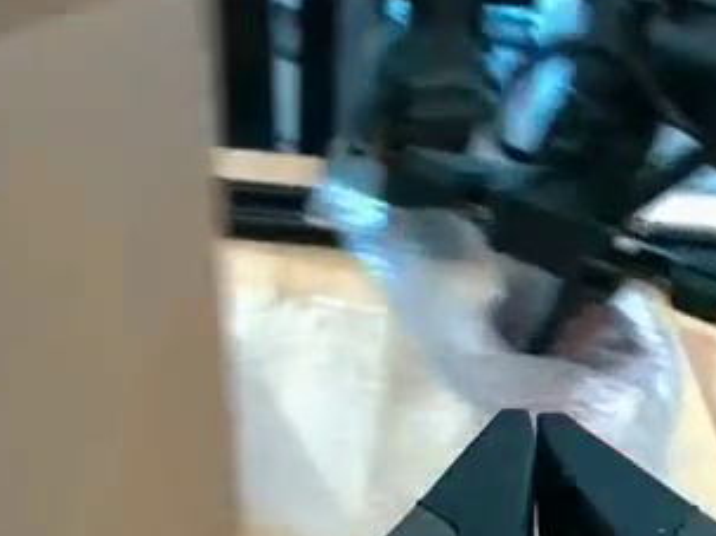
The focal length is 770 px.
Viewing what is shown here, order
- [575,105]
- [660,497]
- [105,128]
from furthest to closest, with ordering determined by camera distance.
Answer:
[575,105]
[105,128]
[660,497]

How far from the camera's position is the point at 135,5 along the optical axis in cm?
22.7

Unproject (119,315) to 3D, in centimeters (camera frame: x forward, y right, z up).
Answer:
(24.9, -7.2, -1.5)

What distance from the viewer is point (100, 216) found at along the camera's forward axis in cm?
22.7

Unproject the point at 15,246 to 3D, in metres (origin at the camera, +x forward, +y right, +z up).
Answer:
(0.193, -0.079, 0.005)

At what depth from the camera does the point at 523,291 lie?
383 mm

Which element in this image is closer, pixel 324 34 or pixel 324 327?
pixel 324 327

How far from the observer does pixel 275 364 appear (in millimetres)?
521

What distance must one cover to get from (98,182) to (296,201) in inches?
18.77

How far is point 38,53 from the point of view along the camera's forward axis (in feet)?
0.62

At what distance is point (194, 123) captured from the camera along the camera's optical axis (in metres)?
0.28

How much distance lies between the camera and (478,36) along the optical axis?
22.93 inches

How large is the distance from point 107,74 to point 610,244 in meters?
0.21

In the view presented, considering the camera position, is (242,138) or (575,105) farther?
(242,138)

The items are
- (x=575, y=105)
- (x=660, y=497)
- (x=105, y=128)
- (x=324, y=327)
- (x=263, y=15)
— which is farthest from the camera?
(x=263, y=15)

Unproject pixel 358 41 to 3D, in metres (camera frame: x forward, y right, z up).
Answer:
(0.886, 0.004, 0.254)

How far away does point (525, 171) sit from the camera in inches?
13.15

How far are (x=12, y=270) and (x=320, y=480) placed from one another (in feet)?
0.89

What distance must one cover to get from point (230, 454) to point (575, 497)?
31.0 cm

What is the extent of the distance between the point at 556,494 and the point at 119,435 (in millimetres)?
202

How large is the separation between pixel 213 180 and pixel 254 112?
1.999 feet

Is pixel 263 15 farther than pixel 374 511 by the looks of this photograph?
Yes

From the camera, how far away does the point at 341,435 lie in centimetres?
46.2
